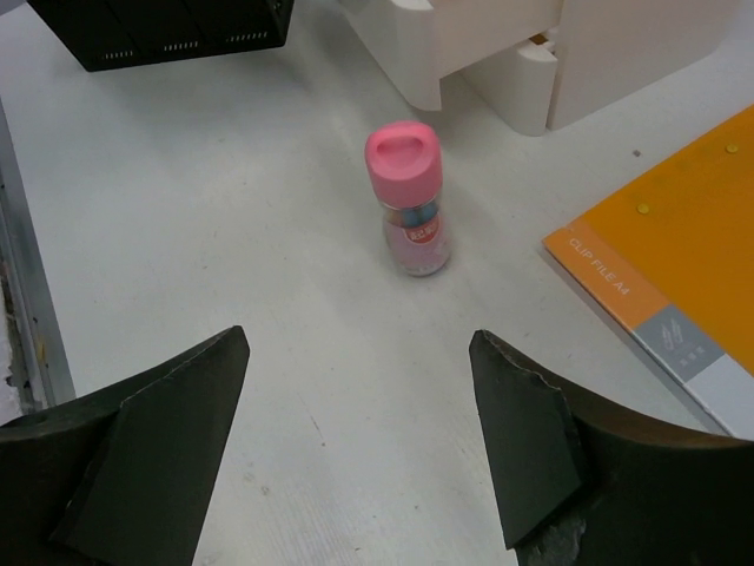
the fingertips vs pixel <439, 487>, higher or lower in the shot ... higher
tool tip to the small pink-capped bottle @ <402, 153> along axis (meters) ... 0.13
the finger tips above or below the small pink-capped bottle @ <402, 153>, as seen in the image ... below
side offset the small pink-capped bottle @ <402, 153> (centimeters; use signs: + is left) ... -2
